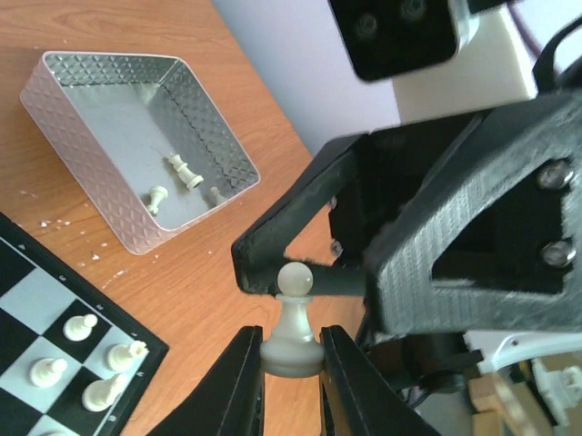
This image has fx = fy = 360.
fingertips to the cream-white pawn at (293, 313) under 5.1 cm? yes
